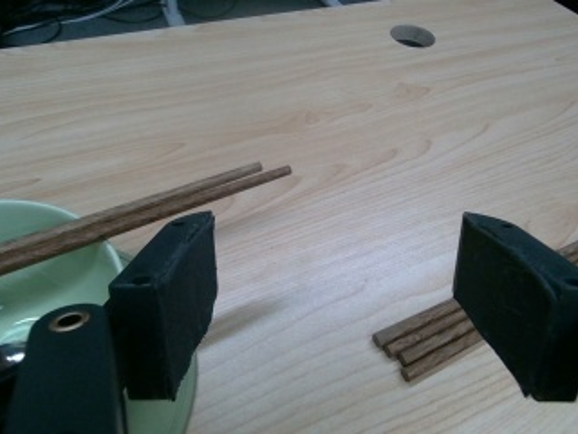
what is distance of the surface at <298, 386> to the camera about 195 millimetres
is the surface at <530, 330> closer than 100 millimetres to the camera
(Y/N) Y
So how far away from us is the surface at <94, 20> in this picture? about 1609 millimetres
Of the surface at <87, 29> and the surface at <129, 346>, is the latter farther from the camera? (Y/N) N
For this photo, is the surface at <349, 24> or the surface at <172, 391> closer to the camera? the surface at <172, 391>
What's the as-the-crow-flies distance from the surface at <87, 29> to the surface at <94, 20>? about 76 millimetres
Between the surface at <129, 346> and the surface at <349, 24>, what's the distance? about 441 millimetres
